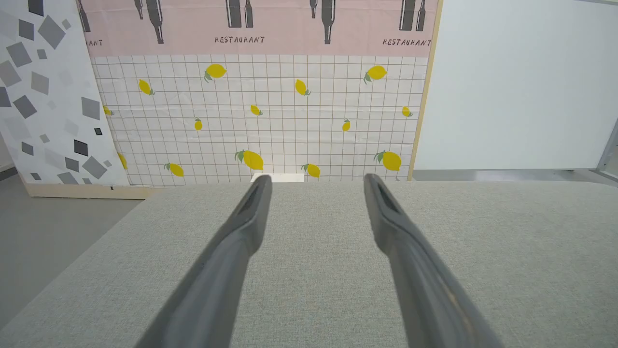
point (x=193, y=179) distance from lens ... 41 inches.
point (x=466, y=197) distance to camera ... 17 inches.
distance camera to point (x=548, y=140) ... 45 inches.
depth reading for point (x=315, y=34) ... 31 inches.
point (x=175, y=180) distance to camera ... 40 inches.
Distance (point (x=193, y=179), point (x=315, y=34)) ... 30 inches.
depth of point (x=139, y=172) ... 40 inches.
